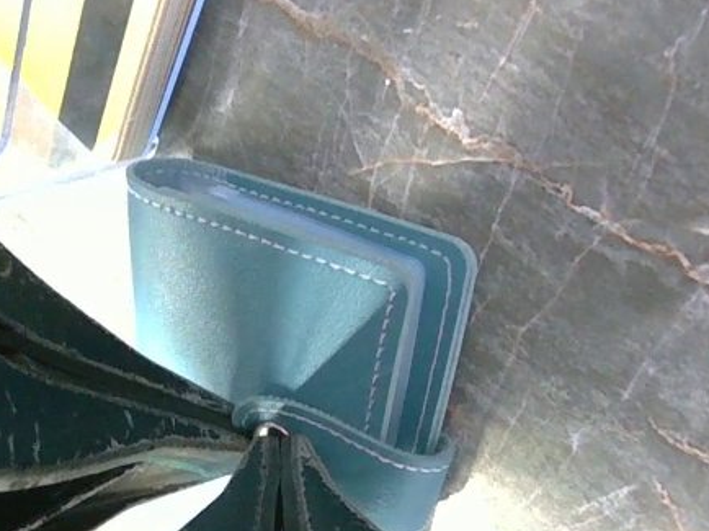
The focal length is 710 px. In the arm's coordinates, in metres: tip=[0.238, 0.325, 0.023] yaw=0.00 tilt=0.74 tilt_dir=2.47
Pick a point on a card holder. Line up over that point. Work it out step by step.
Card holder: at (304, 294)
Spot straight below the gripper: (332, 412)
Error right in the image ≈ 0.003 m
Error up in the image ≈ 0.034 m
Image right, in the arm's axes = (cos(yaw), sin(yaw)) = (cos(0.00), sin(0.00)) = (1.000, 0.000)
Image up, in the arm's axes = (-sin(yaw), cos(yaw)) = (0.000, 1.000)
Move = error right × image right + error up × image up = 0.003 × (1.000, 0.000) + 0.034 × (0.000, 1.000) = (0.003, 0.034) m
Goal = tip + move = (0.238, 0.325) + (0.003, 0.034) = (0.241, 0.359) m
Distance to move = √(0.003² + 0.034²) = 0.034 m
Already lined up (within 0.02 m)? 0.034 ≥ 0.02, so no
